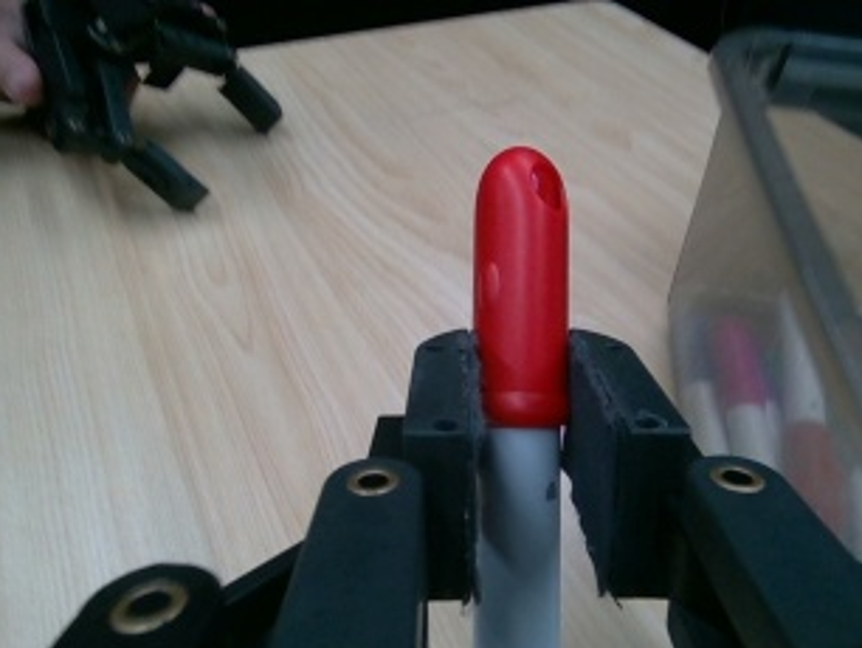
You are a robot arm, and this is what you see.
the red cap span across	16mm
